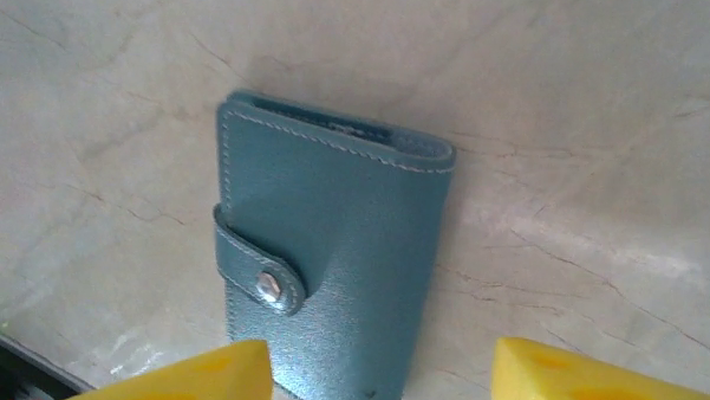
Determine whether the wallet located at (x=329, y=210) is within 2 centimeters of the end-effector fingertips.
No.
